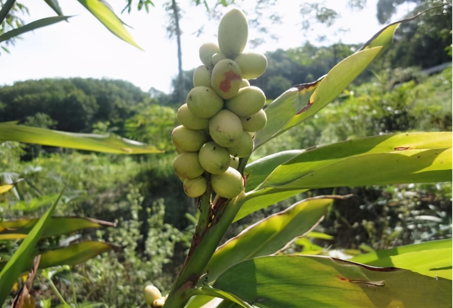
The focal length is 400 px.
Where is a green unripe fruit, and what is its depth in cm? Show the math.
Position in the image: (233, 33)
Edge pixels: (230, 58), (235, 8)
Size in the image = sqrt((235 - 230)^2 + (58 - 8)^2) = 50 px
Real size ≈ 2.7 cm
Depth = focal length * real size / size in the image = 400 * 2.7 / 50 = 21.6 cm
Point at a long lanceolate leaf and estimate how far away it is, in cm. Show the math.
Position in the image: (323, 87)
Edge pixels: (255, 139), (422, 12)
Size in the image = sqrt((422 - 255)^2 + (139 - 12)^2) = 210 px
Real size ≈ 12.8 cm
Depth = focal length * real size / size in the image = 400 * 12.8 / 210 = 24.4 cm
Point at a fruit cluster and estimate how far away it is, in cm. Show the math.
Position in the image: (220, 112)
Edge pixels: (200, 195), (241, 12)
Size in the image = sqrt((241 - 200)^2 + (195 - 12)^2) = 188 px
Real size ≈ 10.0 cm
Depth = focal length * real size / size in the image = 400 * 10.0 / 188 = 21.3 cm
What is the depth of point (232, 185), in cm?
21.3
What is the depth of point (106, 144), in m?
0.308
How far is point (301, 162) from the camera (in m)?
0.240
